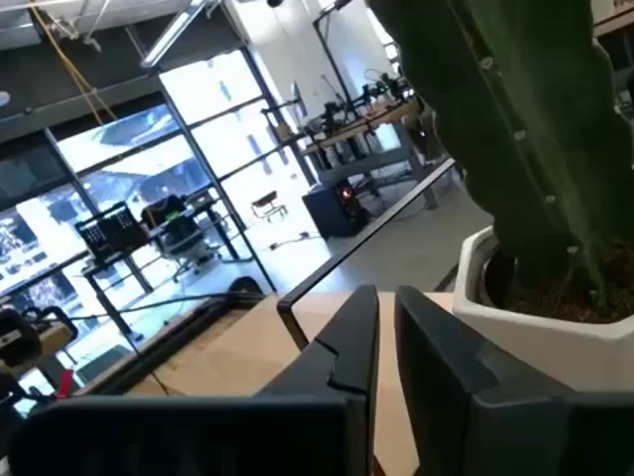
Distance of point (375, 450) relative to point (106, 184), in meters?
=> Around 4.258 meters
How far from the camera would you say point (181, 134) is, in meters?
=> Around 4.262 meters
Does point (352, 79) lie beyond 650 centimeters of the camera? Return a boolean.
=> False
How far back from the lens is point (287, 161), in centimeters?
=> Around 448.8 centimeters
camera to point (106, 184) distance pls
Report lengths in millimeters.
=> Around 4013 millimeters
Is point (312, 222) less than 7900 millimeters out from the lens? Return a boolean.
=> True
